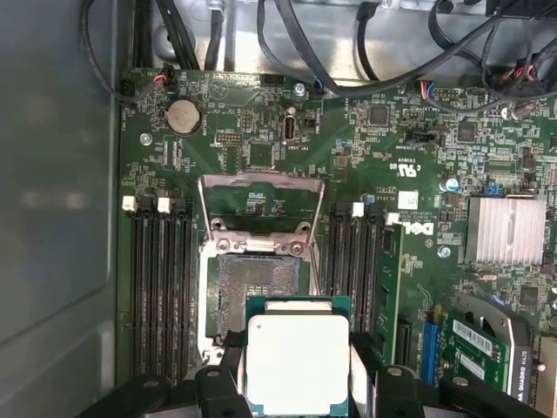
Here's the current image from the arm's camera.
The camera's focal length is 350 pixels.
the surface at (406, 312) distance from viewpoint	229mm
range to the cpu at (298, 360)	139mm
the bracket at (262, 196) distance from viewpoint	221mm
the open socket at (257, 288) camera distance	220mm
